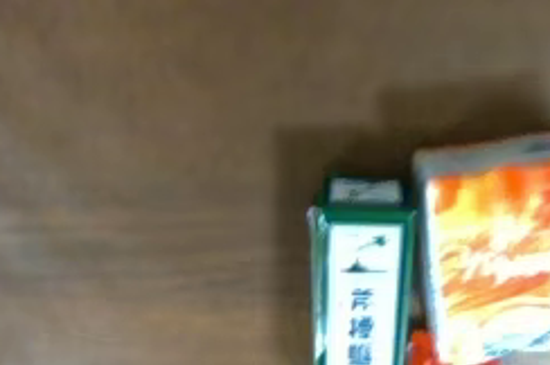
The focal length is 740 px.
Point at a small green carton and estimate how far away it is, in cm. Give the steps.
Location: (364, 217)
Opposite edges: (314, 312), (406, 312)
Span in the image = 406 - 314 = 92 px
Physical span ~ 3.1 cm
Distance from the camera = focal length * physical span / span in the image = 740 * 3.1 / 92 = 24.9 cm
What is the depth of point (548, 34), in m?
0.236
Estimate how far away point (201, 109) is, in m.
0.247
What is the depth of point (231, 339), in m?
0.283
